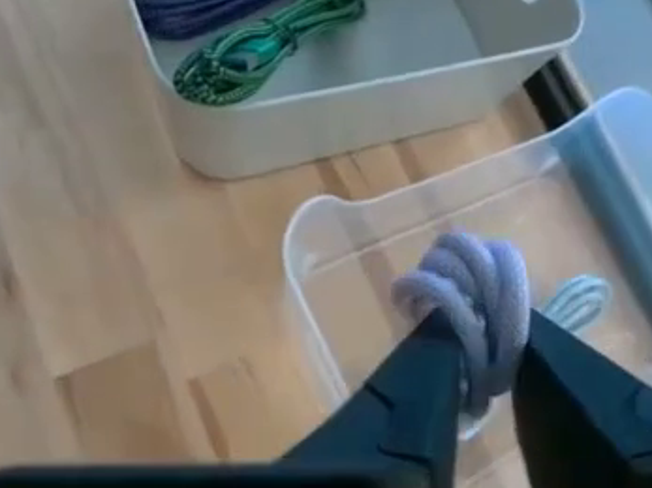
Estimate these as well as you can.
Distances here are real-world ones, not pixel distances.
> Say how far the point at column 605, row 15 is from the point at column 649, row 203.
Best guess: 159.2 cm.
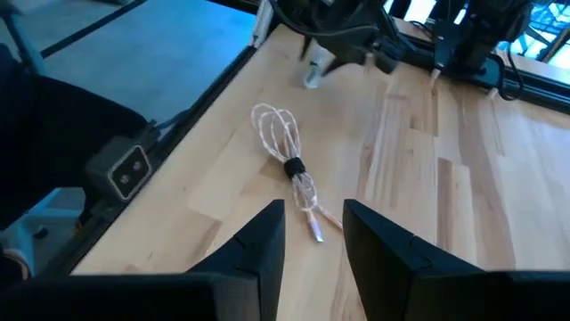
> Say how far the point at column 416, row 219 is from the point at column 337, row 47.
Best guess: 22.9 cm.
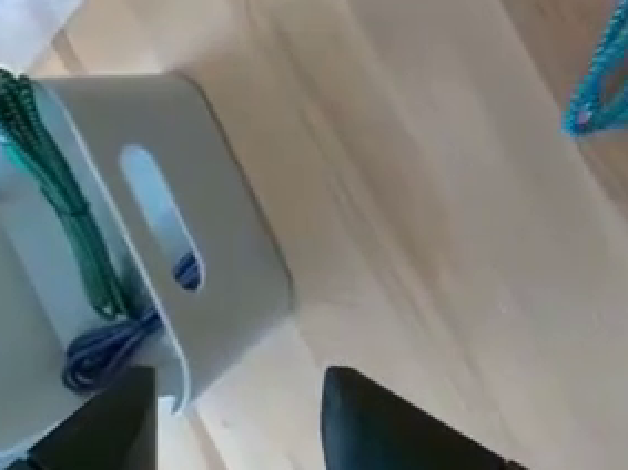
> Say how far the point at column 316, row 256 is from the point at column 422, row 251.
Best guess: 4.7 cm.
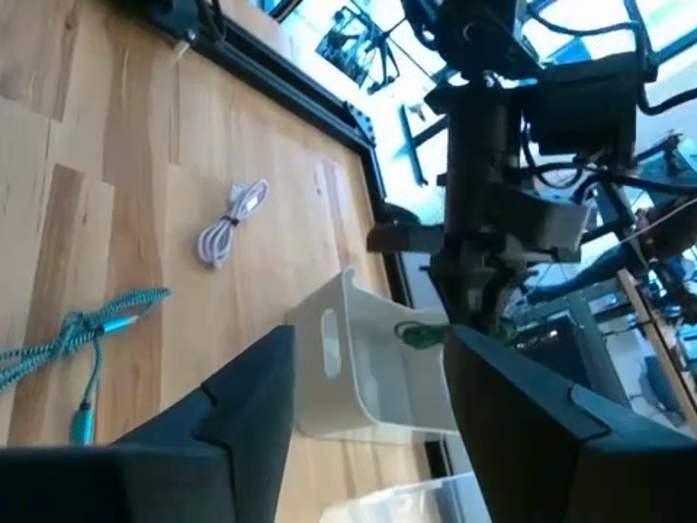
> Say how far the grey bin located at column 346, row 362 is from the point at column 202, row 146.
Best guess: 25.9 cm.
